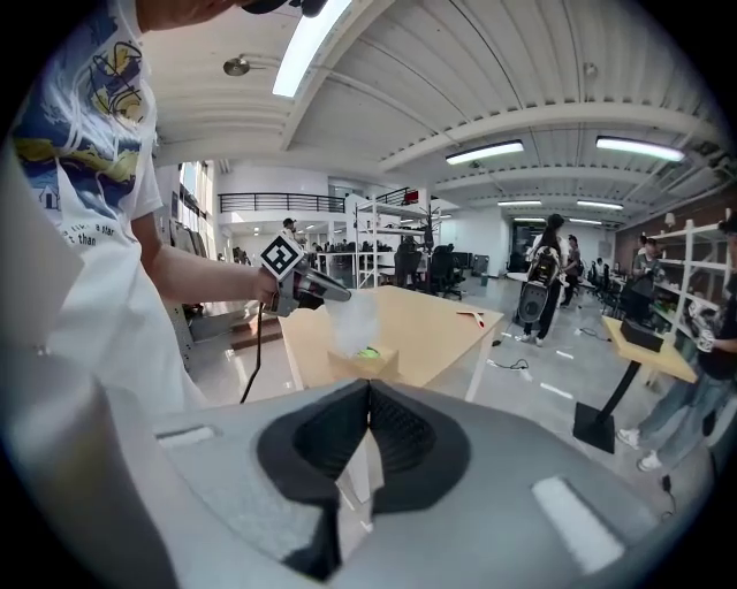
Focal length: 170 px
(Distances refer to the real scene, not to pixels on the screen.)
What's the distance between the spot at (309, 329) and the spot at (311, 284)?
Somewhere around 1.7 feet.

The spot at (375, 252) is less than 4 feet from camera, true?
No.

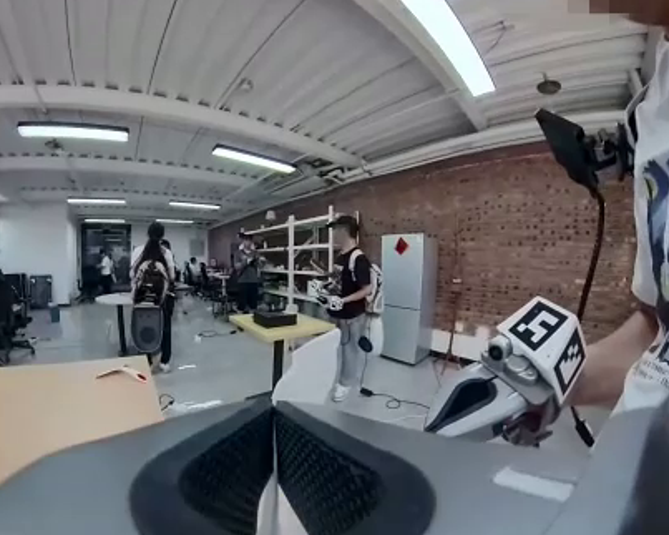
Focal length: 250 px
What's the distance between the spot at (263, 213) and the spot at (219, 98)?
Somewhere around 10.2 feet.

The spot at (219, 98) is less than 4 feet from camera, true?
No.

